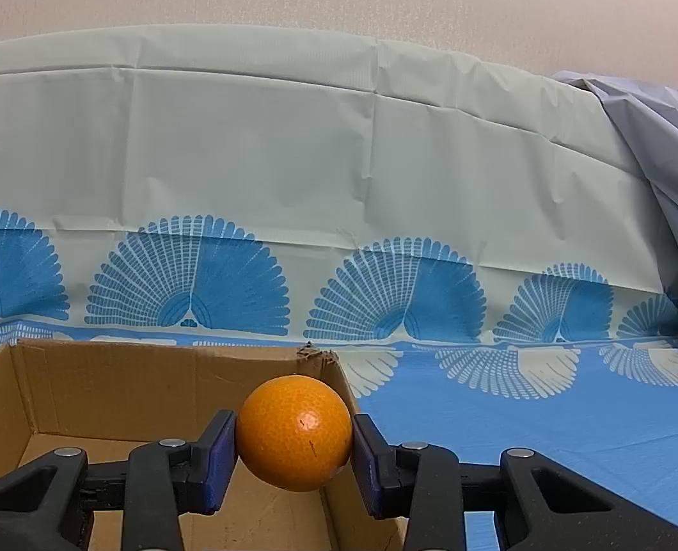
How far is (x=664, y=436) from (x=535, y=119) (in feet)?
1.674

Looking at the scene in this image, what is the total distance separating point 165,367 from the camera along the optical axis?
372mm

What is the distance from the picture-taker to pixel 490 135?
67.9cm

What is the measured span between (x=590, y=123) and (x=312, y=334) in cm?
59.9

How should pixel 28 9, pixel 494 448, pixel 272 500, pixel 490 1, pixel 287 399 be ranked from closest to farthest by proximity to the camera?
pixel 287 399 → pixel 272 500 → pixel 494 448 → pixel 28 9 → pixel 490 1

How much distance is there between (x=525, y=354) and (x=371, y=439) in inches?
25.11

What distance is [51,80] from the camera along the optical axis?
1.709ft

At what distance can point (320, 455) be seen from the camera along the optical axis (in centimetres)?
12.0

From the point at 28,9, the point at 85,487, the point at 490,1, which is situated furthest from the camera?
the point at 490,1

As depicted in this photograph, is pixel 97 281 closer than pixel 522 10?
Yes

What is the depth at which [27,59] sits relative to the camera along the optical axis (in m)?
0.509

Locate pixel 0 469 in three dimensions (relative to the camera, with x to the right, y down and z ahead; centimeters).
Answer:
(-27.1, 15.3, 29.2)

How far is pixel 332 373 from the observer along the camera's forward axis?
0.380 meters

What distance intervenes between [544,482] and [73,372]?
15.18 inches

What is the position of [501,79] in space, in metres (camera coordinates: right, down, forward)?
(0.258, -0.309, 0.677)

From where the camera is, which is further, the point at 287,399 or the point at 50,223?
the point at 50,223

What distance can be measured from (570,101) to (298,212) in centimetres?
51.1

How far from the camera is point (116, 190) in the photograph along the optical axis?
0.566m

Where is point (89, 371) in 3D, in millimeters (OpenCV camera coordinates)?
(-211, 79, 360)

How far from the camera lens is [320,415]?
125mm

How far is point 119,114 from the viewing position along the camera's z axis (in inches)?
21.76

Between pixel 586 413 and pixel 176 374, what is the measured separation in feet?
1.688
